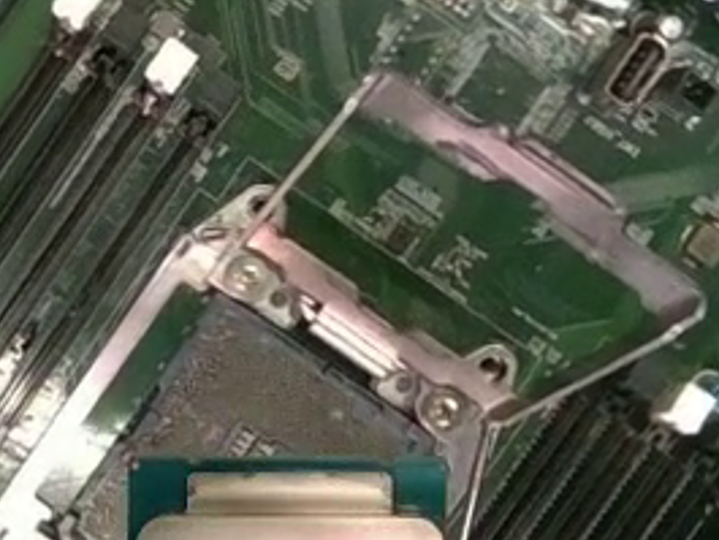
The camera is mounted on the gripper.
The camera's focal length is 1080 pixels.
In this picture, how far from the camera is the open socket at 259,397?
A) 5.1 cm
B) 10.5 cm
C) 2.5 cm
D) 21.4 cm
D
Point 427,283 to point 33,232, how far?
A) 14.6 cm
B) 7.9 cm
B
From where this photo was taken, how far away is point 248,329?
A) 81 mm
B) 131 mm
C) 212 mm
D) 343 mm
C
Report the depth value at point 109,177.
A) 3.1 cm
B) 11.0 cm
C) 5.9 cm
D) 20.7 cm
D
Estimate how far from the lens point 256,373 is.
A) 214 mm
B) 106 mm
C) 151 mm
A
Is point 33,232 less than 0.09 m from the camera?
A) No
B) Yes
A
